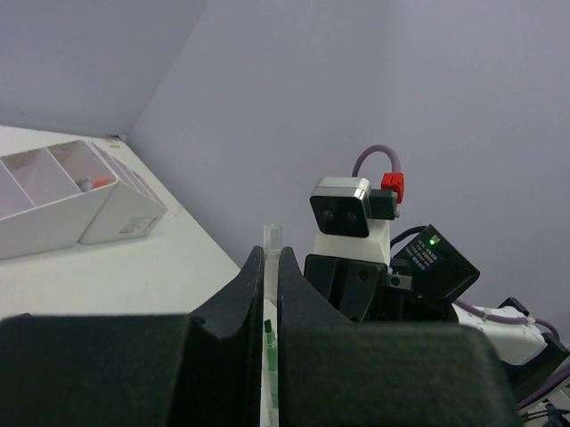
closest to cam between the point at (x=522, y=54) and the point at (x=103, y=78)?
The point at (x=522, y=54), it seems.

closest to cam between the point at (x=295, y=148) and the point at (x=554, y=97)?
The point at (x=554, y=97), it seems.

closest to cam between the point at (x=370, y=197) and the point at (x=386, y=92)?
The point at (x=370, y=197), it seems.

